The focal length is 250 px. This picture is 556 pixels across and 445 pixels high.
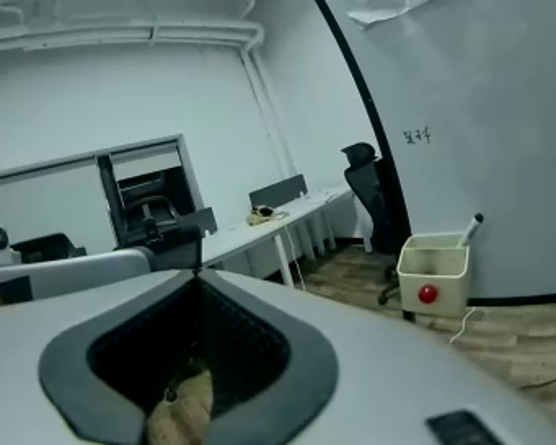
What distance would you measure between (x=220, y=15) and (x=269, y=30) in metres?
0.639

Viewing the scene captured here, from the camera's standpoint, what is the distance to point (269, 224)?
211.4 cm

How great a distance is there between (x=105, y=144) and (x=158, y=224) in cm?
115.7

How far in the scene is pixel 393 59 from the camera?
39.6 centimetres

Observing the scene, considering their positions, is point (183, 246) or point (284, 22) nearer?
point (183, 246)

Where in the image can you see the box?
[432, 271]

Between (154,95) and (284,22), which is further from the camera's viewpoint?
(284,22)

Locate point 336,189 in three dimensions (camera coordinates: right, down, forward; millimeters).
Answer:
(607, -317, 2607)

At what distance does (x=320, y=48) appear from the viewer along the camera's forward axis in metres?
2.157

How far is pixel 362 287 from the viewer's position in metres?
2.233

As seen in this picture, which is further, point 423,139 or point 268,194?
point 268,194

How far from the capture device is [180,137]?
2.114m

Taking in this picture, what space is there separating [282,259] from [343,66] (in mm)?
1862

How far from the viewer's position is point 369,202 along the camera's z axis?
1.822m

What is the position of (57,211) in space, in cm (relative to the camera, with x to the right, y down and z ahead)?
(-173.3, 1.5, 149.5)

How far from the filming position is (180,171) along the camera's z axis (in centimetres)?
225.3

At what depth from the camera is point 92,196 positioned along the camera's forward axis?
1676 millimetres

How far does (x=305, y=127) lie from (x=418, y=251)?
96.54 inches
